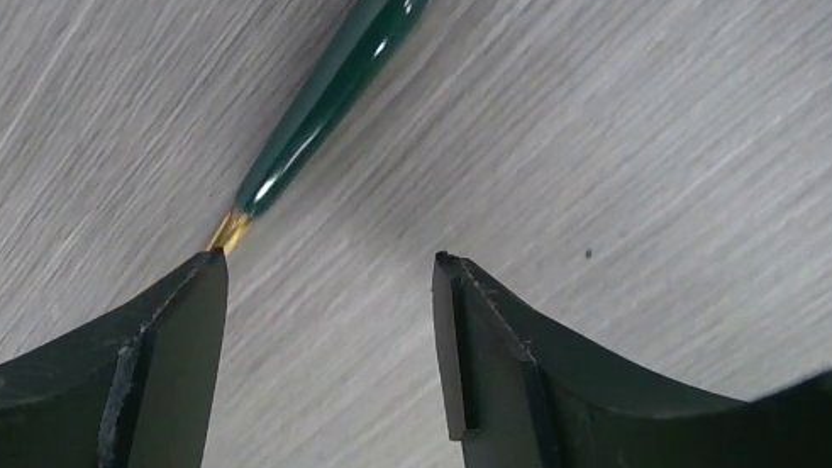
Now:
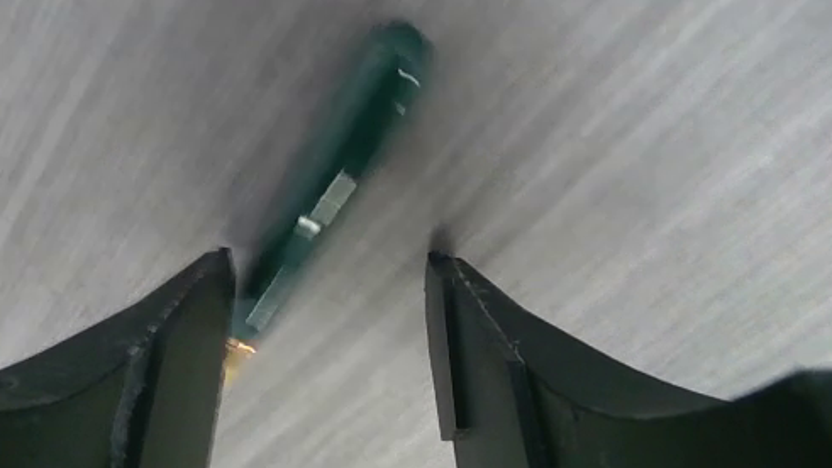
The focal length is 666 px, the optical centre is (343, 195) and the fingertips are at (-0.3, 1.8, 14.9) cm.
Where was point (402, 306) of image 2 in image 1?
[390, 198]
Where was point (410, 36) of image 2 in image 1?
out of view
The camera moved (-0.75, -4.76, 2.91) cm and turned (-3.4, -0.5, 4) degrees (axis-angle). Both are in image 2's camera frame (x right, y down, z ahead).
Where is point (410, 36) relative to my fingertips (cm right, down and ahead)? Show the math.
Same point in image 1: out of view, so can't triangulate
Depth: about 13.0 cm
Right of the camera = (x - centre x) * depth / focal length = (410 - 343) * 13.0 / 666 = 1.3 cm
Down from the camera = (y - centre y) * depth / focal length = (36 - 195) * 13.0 / 666 = -3.1 cm
From the fingertips = (right, down, depth) - fingertips = (1.3, -3.1, 13.0) - (-0.3, 1.8, 14.9) = (1.6, -4.9, -1.9) cm
If I closed now, would that point be between the fingertips? no
